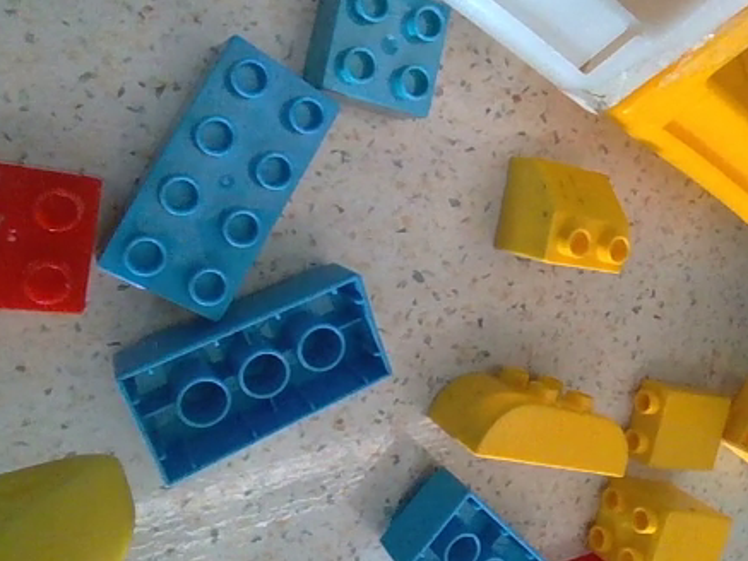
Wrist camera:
**Question:** If a person described the blue lego located at [449, 543] as being to the left of the blue brick located at [209, 202] here, did they make an error?
[a] no [b] yes
**Answer:** b

**Question:** To centre the blue brick located at [209, 202] by trimming the frame, which side should I trim, right or left?
[a] left [b] right
**Answer:** b

**Question:** Horizontally in the camera view, the space between the yellow brick located at [664, 539] and the blue lego located at [449, 543] lies on which side of the yellow brick located at [664, 539], left or right?
[a] left [b] right
**Answer:** a

**Question:** For a grab at the centre of this view, which way should the robot correct to get the yellow brick located at [664, 539], right or left?
[a] left [b] right
**Answer:** b

**Question:** In a re-render with exponential distance fog, which would show weaker contrast, the yellow brick located at [664, 539] or the blue brick located at [209, 202]?
[a] the yellow brick [b] the blue brick
**Answer:** a

**Question:** Would a student be correct in claiming the camera is closer to the yellow brick located at [664, 539] than to the blue brick located at [209, 202]?
[a] no [b] yes
**Answer:** a

